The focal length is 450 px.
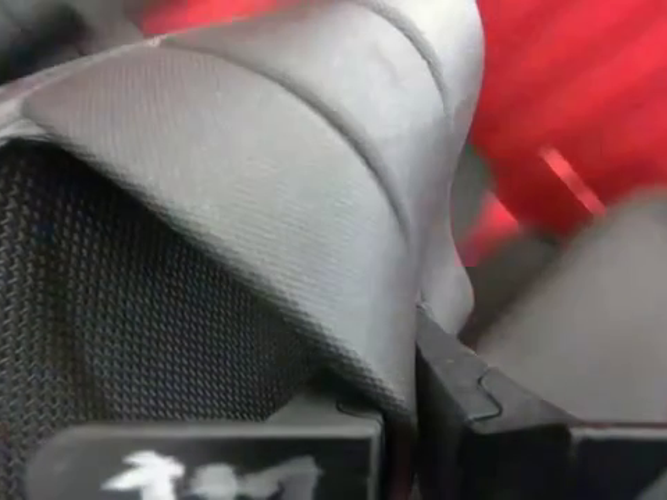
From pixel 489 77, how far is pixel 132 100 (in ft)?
0.770

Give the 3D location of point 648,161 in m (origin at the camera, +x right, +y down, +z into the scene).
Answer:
(0.168, -0.047, 0.234)

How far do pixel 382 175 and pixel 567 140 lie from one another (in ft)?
0.695

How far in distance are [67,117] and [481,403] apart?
0.074m

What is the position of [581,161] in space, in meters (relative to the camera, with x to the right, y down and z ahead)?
(0.144, -0.051, 0.255)

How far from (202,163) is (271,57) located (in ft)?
0.100

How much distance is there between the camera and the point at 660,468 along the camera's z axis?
3.4 cm

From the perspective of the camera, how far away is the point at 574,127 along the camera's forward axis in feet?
0.806

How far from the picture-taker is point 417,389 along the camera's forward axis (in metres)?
0.078

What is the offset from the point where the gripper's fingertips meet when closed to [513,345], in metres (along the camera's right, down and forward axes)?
(0.064, 0.022, 0.080)

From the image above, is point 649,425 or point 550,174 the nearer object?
point 649,425

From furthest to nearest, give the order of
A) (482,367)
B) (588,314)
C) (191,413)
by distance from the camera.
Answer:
(588,314), (191,413), (482,367)

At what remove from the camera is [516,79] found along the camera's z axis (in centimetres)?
24.9

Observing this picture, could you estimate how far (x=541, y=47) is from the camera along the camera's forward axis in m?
0.232

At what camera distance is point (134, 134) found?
0.226ft

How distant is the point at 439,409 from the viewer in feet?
0.220

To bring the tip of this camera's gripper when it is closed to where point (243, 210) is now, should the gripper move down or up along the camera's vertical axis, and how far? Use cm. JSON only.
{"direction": "up", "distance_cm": 2.5}

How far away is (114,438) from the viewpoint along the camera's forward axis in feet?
0.114

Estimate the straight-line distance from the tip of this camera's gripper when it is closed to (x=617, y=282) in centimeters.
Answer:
15.3

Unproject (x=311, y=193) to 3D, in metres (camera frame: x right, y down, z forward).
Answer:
(-0.004, -0.010, 0.077)

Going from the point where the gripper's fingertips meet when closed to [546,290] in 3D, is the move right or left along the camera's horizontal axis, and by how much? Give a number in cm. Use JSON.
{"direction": "right", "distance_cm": 8.3}

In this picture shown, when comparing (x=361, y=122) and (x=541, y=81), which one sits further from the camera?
(x=541, y=81)

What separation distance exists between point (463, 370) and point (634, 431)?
0.126ft

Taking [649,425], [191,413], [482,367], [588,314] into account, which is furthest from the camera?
[588,314]

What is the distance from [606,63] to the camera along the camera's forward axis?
0.216 meters

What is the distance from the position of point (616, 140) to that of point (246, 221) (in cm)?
24.3

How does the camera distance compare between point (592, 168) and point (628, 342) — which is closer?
point (628, 342)
